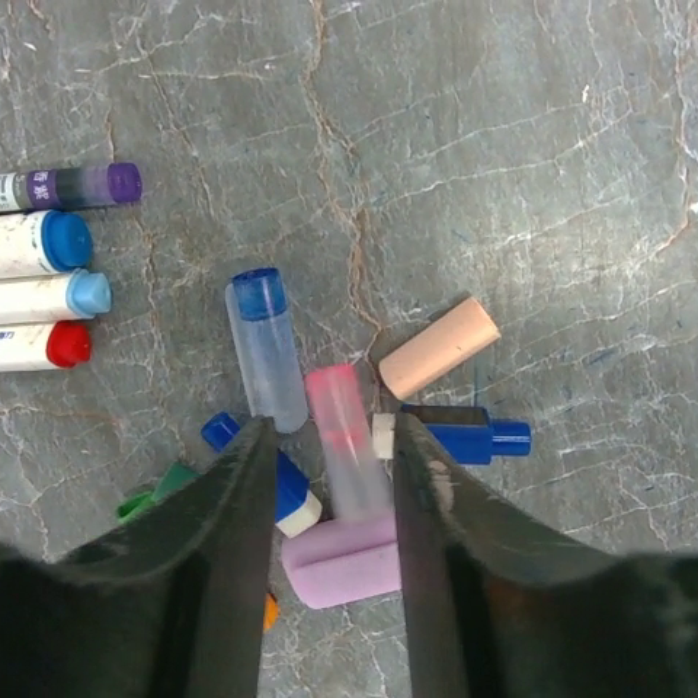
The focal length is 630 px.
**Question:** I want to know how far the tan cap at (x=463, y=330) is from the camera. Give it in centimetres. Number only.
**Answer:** 15.5

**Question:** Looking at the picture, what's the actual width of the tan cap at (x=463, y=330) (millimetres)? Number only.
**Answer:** 12

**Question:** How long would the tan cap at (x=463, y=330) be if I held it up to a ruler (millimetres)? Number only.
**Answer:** 31

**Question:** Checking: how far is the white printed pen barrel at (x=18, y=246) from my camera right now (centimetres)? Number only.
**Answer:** 14.8

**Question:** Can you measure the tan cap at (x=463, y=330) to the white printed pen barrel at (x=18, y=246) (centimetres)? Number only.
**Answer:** 10.8

